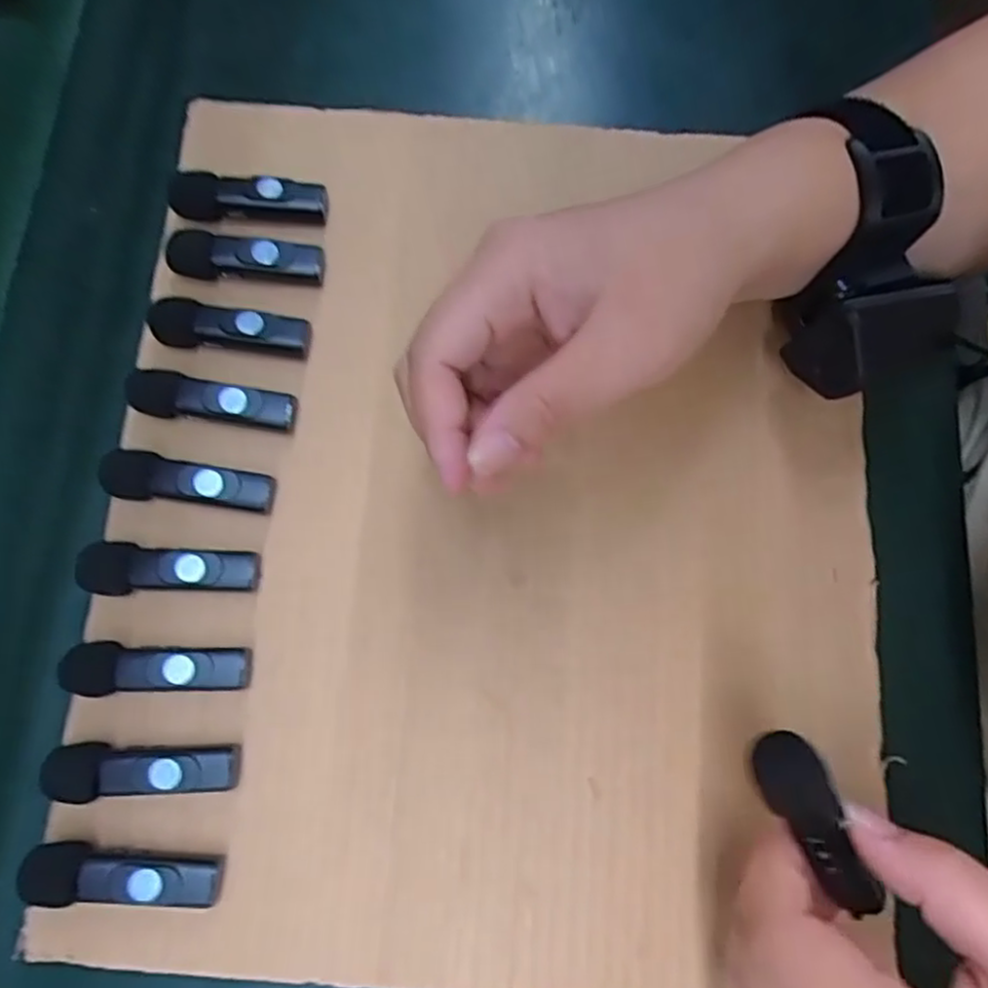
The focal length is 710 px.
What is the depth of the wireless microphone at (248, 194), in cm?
30.2
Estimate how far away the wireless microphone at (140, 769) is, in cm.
25.0
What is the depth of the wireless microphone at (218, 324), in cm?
28.8
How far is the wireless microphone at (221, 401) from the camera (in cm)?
28.1
